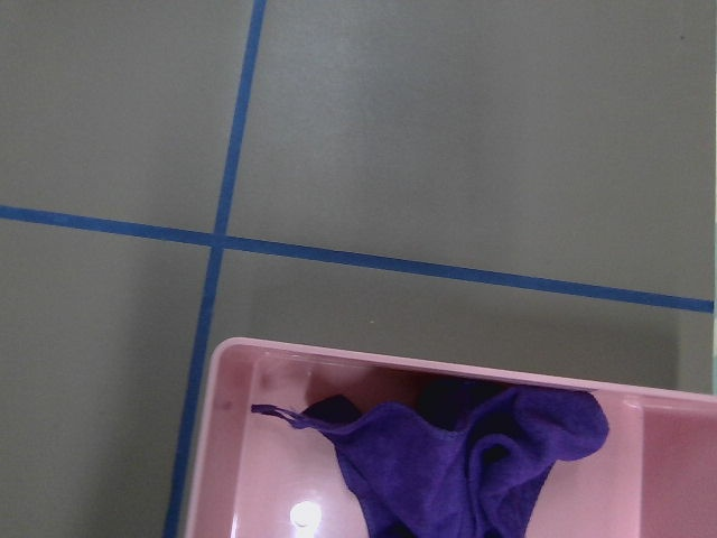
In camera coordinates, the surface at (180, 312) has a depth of 39.2 cm.
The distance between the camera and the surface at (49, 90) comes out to 41.0 cm.
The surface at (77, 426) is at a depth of 37.6 cm.
